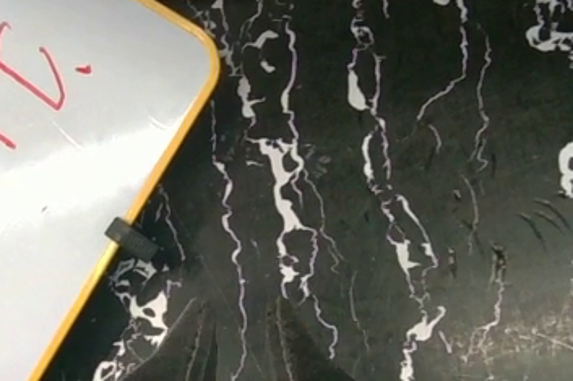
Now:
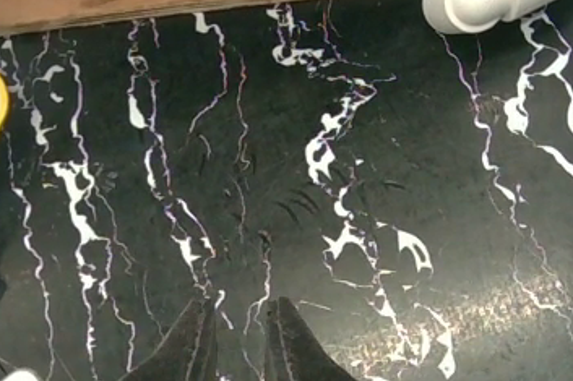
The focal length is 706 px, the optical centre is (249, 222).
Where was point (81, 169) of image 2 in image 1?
[290, 149]
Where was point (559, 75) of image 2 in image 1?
out of view
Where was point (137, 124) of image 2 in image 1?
[356, 104]
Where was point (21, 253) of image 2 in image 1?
[219, 234]
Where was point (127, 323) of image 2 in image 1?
[329, 326]
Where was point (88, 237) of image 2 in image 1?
[292, 225]
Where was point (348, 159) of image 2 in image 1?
out of view
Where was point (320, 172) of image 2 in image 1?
out of view
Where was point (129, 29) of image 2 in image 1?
out of view
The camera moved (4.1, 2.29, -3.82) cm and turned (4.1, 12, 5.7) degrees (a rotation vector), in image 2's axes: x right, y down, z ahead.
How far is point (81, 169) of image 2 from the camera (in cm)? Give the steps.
Match in image 1: (290, 149)
Lens distortion: small
Without the rotation = (290, 149) rotated by (-4.1, -12, -5.7) degrees = (137, 203)
Shift in x = 137 - 81 = 56 px
Pixels from centre = 137 - 249 = -112 px
Depth = (focal length · move right - pixels from centre · move ahead) / shift = (706 · 4.1 - (-112) · (-3.82)) / 56 = (2894.6 - 427.84) / 56 = 2466.76 / 56 = 44.0 cm
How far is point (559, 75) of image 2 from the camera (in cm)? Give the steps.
Match in image 1: out of view, so can't triangulate
Depth ≈ 36.6 cm
